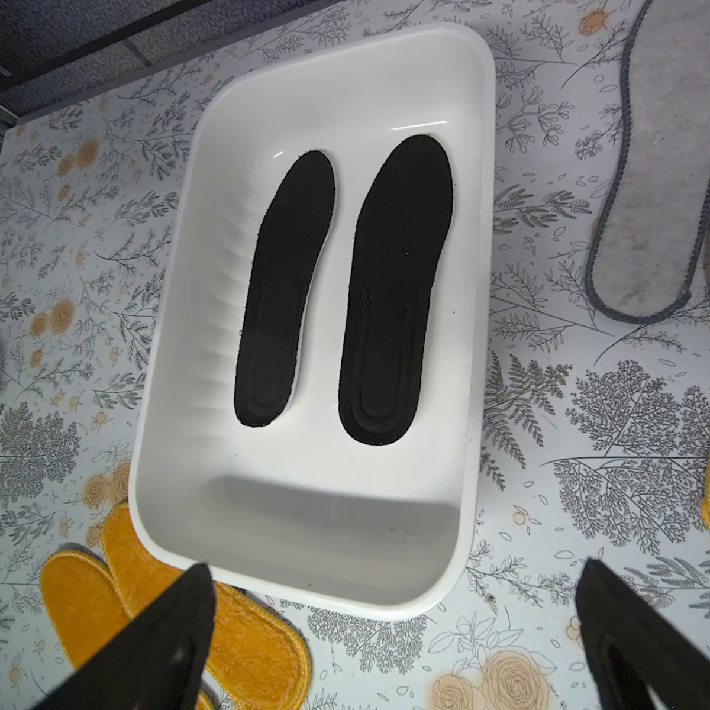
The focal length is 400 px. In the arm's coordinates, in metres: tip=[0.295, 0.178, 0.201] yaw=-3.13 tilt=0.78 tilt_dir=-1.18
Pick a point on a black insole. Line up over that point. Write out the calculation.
Black insole: pixel (297, 218)
Spot straight below the gripper: (471, 523)
Error right in the picture ≈ -0.150 m
Error up in the picture ≈ 0.224 m
Picture right, in the arm's axes = (cos(yaw), sin(yaw)) = (cos(-3.13), sin(-3.13)) = (-1.000, -0.012)
Picture up, in the arm's axes = (-sin(yaw), cos(yaw)) = (0.012, -1.000)
Move = error right × picture right + error up × picture up = -0.150 × (-1.000, -0.012) + 0.224 × (0.012, -1.000) = (0.153, -0.222) m
Goal = tip + move = (0.295, 0.178) + (0.153, -0.222) = (0.448, -0.044) m
Distance to move = √(0.153² + (-0.222)²) = 0.270 m
Lined up already (within 0.02 m)? 0.270 ≥ 0.02, so no
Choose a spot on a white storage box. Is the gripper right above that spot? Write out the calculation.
White storage box: pixel (317, 519)
Spot straight below the gripper: (471, 523)
Error right in the picture ≈ -0.129 m
Error up in the picture ≈ -0.011 m
Picture right, in the arm's axes = (cos(yaw), sin(yaw)) = (cos(-3.13), sin(-3.13)) = (-1.000, -0.012)
Picture up, in the arm's axes = (-sin(yaw), cos(yaw)) = (0.012, -1.000)
Move = error right × picture right + error up × picture up = -0.129 × (-1.000, -0.012) + (-0.011) × (0.012, -1.000) = (0.129, 0.013) m
Goal = tip + move = (0.295, 0.178) + (0.129, 0.013) = (0.424, 0.191) m
Distance to move = √(0.129² + 0.013²) = 0.130 m
Lined up (within 0.02 m)? 0.130 ≥ 0.02, so no
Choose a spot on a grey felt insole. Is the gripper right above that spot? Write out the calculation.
Grey felt insole: pixel (696, 42)
Spot straight below the gripper: (471, 523)
Error right in the picture ≈ 0.157 m
Error up in the picture ≈ 0.293 m
Picture right, in the arm's axes = (cos(yaw), sin(yaw)) = (cos(-3.13), sin(-3.13)) = (-1.000, -0.012)
Picture up, in the arm's axes = (-sin(yaw), cos(yaw)) = (0.012, -1.000)
Move = error right × picture right + error up × picture up = 0.157 × (-1.000, -0.012) + 0.293 × (0.012, -1.000) = (-0.153, -0.295) m
Goal = tip + move = (0.295, 0.178) + (-0.153, -0.295) = (0.142, -0.117) m
Distance to move = √((-0.153)² + (-0.295)²) = 0.332 m
Lined up (within 0.02 m)? 0.332 ≥ 0.02, so no
